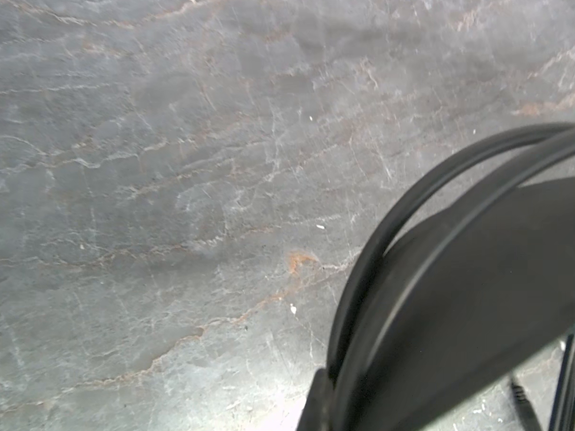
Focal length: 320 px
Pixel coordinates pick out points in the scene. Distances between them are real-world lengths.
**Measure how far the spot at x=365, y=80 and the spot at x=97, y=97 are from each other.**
Roughly 17.4 cm.

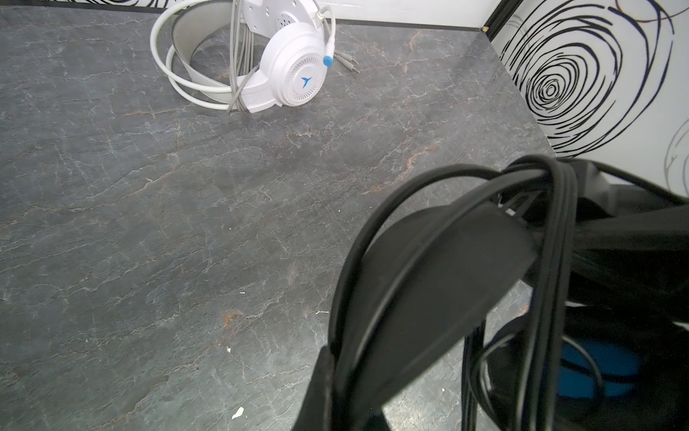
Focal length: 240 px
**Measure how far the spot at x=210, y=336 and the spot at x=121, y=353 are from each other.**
Roughly 7.6 cm.

